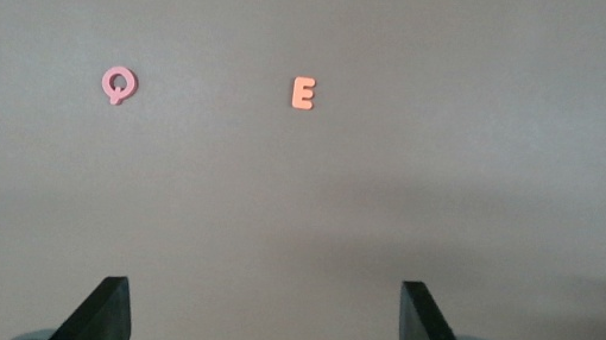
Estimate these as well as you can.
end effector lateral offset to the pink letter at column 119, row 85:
17.1 cm to the left
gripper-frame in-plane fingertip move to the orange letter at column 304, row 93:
2.0 cm to the right and 7.1 cm up
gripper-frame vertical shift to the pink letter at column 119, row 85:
8.0 cm up
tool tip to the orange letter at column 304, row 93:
33.0 cm
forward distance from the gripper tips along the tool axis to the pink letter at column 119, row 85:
31.7 cm
